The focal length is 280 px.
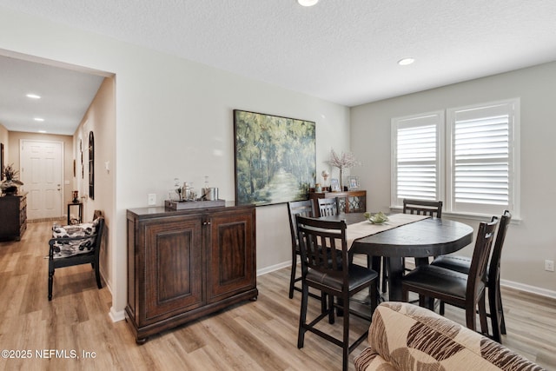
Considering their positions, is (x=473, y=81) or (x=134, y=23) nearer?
(x=134, y=23)

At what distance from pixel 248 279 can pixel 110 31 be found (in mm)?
2568

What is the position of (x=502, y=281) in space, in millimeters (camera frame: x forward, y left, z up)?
(3385, -2683, -1142)

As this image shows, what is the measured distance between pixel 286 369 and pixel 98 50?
2916mm

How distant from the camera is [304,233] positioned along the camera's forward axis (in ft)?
6.80

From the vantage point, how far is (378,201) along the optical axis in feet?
15.2

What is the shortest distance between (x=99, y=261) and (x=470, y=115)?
5.04 m

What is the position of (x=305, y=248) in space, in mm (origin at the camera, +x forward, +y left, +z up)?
(2205, -213, -494)

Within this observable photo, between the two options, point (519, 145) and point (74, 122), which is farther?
point (74, 122)

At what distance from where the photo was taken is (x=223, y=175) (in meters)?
3.29

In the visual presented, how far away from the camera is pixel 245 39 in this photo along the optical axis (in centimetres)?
255

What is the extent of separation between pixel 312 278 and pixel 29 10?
2.87 m

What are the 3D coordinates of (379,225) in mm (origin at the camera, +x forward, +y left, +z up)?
(2654, -948, -374)

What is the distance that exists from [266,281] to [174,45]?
9.03ft

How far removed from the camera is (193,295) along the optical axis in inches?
98.3

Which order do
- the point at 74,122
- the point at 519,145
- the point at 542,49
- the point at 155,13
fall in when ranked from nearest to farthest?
the point at 155,13
the point at 542,49
the point at 519,145
the point at 74,122

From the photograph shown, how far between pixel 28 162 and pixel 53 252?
6.32 metres

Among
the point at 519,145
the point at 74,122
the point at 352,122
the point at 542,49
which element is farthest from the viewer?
the point at 74,122

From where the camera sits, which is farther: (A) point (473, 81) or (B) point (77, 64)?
(A) point (473, 81)

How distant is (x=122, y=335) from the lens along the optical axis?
2.30m

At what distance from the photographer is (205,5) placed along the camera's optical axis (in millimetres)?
2043

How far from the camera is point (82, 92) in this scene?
12.8 feet

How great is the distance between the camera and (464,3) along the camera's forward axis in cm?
203
